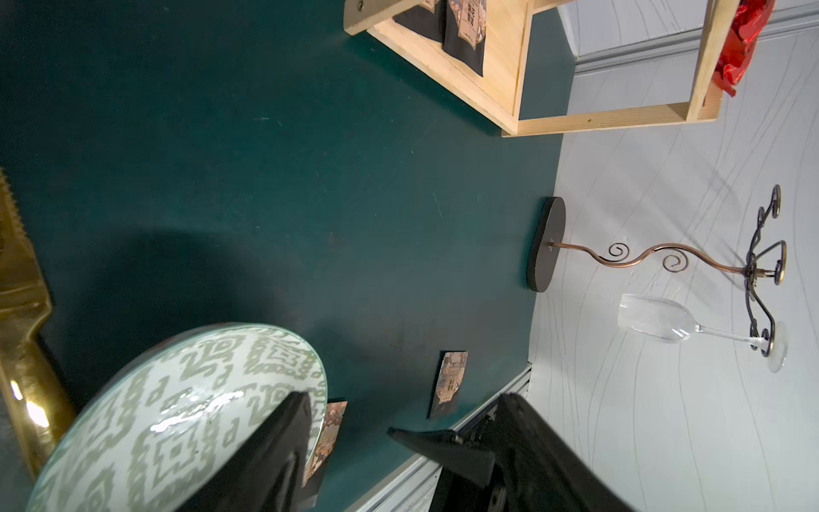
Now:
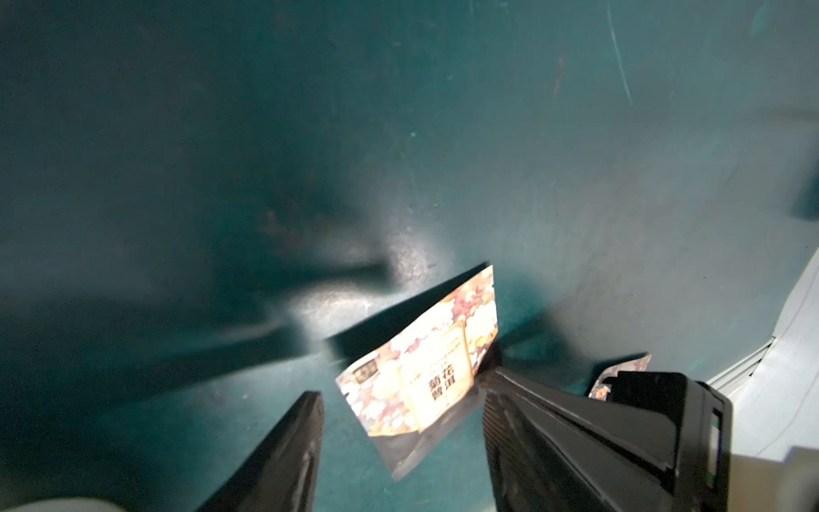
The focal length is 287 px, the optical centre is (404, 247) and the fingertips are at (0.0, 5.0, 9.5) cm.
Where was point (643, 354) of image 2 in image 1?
[464, 351]
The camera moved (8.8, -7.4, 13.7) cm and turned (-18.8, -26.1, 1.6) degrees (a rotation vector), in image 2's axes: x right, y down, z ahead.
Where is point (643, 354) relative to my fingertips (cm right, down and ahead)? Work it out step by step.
Same point in image 1: (464, 351)
Lens distortion: small
Without the rotation = (464, 351) rotated by (18.8, 26.1, -1.6) degrees = (620, 259)
Parallax in y = 259 - 354 = -95 px
Pixels from centre = 259 - 247 = 12 px
Depth = (focal length * move down - pixels from centre * move ahead) / parallax = (287 * (-7.4) - 12 * 13.7) / (-95) = (-2123.8 - 164.4) / (-95) = -2288.2 / (-95) = 24.1 cm
Right of the camera ~ 20.1 cm
Down from the camera ~ 8.4 cm
From the fingertips = (right, down, depth) - fingertips = (20.1, 8.4, 24.1) - (0.0, 5.0, 9.5) = (20.1, 3.4, 14.6) cm
Between the fingers? no
